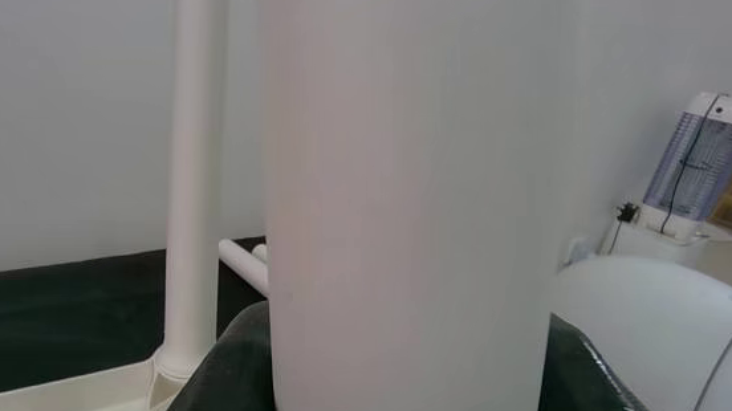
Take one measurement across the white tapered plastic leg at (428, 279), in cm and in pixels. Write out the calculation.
Physical span ≈ 3.1 cm
Endpoints: (269, 279), (548, 279)
Span in pixels = 548 − 269 = 279 px
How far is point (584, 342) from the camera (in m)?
0.072
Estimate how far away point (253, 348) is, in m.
0.071
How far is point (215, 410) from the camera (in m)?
0.061
